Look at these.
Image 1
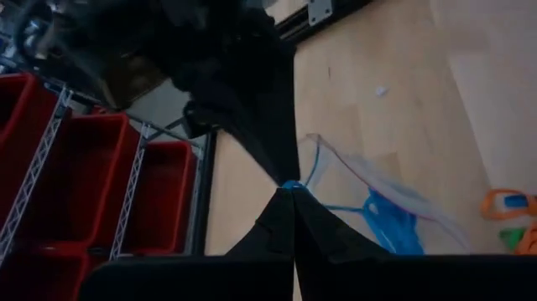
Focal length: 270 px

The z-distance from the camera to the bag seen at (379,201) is fourteen inches.
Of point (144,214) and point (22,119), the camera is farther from point (144,214).
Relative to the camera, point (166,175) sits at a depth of fifty-eight inches.
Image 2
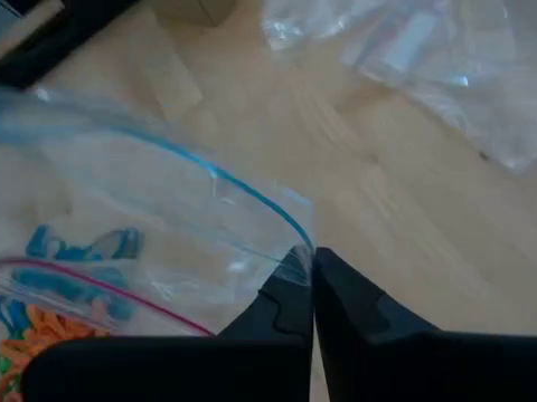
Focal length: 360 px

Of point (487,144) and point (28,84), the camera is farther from point (28,84).
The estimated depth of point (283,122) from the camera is twelve inches.
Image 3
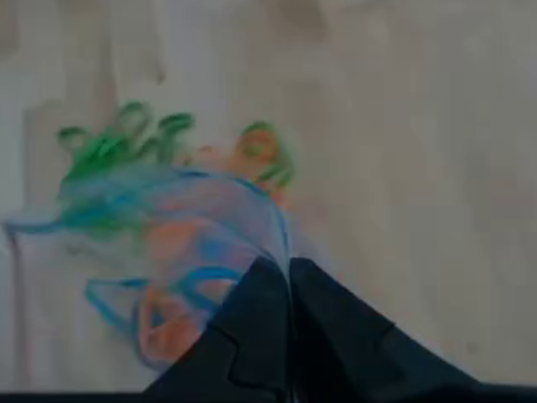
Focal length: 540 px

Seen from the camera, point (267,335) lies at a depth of three inches.
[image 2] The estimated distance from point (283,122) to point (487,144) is six inches.
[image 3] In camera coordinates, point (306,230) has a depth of fourteen inches.
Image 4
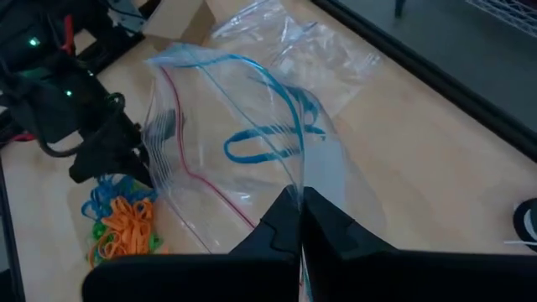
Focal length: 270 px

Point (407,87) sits sixteen inches from the camera.
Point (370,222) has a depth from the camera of fourteen inches.
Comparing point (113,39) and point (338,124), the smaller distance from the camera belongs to point (338,124).
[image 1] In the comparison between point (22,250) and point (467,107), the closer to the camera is point (467,107).
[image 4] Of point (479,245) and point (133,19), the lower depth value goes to point (479,245).
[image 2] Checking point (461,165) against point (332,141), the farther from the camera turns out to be point (332,141).
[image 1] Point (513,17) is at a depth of thirteen inches.
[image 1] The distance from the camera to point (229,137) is twenty-four inches.
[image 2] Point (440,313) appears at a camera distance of eight inches.
